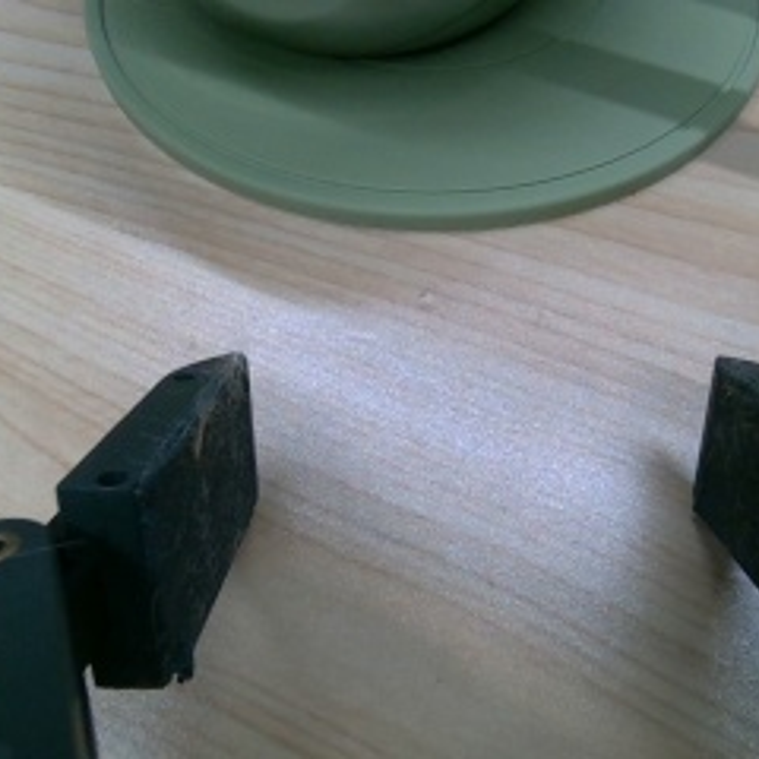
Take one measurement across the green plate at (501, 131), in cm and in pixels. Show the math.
Physical size ≈ 12.5 cm
Opposite edges: (131, 113), (735, 113)
Size in pixels = 735 - 131 = 604 px
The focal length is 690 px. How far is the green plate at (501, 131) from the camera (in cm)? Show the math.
Depth = focal length * physical size / size in pixels = 690 * 12.5 / 604 = 14.3 cm
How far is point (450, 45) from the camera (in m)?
0.15
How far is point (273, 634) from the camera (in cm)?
9.7
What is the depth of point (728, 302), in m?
0.12
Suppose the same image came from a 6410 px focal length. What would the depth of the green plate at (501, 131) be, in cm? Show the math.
Depth = focal length * physical size / size in pixels = 6410 * 12.5 / 604 = 132.7 cm
